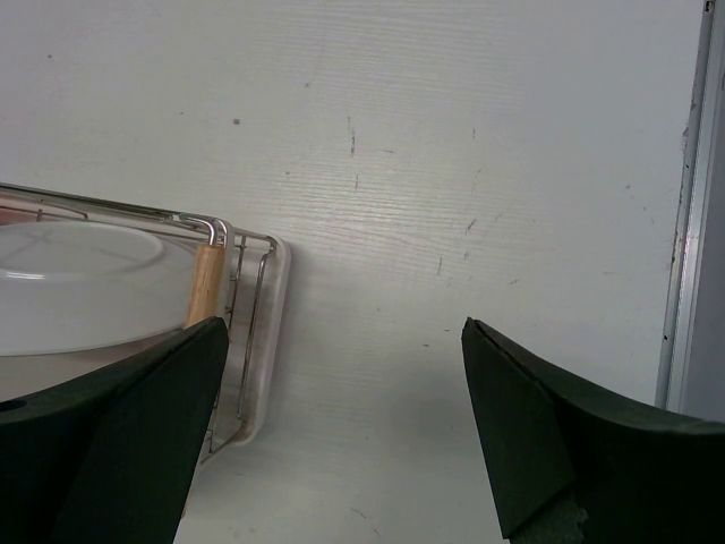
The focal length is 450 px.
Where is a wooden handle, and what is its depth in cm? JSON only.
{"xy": [210, 255], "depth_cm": 22.2}
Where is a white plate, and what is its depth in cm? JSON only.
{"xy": [84, 283], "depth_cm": 24.1}
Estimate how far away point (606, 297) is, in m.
0.367
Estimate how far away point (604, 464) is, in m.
0.065
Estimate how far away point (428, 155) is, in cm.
38.7
